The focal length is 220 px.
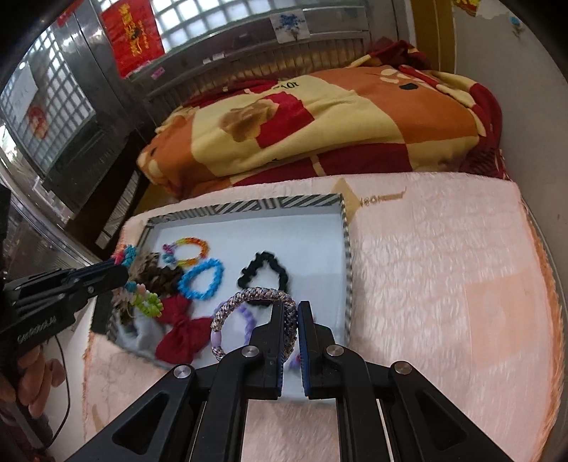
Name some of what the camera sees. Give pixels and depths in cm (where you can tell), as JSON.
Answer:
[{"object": "braided grey-purple hair tie", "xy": [249, 294]}, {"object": "red bow", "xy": [185, 331], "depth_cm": 22.3}]

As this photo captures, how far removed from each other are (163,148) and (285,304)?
347 millimetres

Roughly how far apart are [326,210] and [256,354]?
0.227 m

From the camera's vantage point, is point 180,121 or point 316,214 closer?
point 316,214

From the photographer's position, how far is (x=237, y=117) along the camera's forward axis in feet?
0.968

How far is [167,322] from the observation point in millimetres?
239

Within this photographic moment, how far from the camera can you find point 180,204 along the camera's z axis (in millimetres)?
344

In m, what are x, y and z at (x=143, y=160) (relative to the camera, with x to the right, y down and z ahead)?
(-0.270, -0.172, 0.323)

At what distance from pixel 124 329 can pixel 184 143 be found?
0.949ft

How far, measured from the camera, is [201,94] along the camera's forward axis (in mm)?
444

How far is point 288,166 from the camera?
313 mm

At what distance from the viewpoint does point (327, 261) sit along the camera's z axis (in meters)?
0.247

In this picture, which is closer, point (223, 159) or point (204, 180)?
point (223, 159)

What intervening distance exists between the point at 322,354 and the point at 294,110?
301mm

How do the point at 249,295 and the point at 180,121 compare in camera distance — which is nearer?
the point at 249,295

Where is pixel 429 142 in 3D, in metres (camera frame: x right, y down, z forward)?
(0.186, -0.142, 0.214)

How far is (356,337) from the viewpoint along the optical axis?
0.655 ft

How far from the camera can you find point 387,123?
210 millimetres
